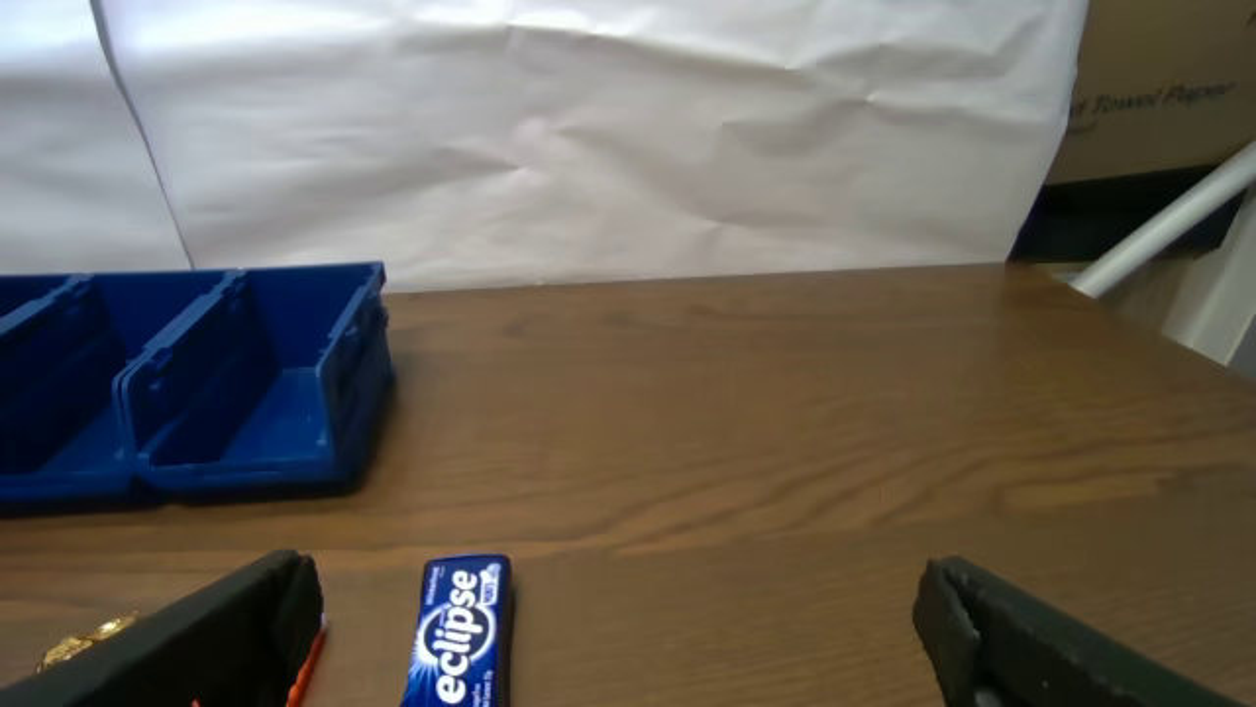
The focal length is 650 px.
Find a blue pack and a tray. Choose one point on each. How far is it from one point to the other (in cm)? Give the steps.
Blue pack: at (456, 629), depth ~ 26.2 cm
Tray: at (258, 383), depth ~ 44.5 cm
Gap across the image ~ 20.8 cm
Depth gap = 44.5 - 26.2 = 18.3 cm
Total distance = sqrt(gap across the image**2 + depth gap**2) = sqrt(20.8**2 + 18.3**2) = 27.7 cm
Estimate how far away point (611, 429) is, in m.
0.42
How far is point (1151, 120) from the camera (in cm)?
69.7
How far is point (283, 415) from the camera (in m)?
0.43
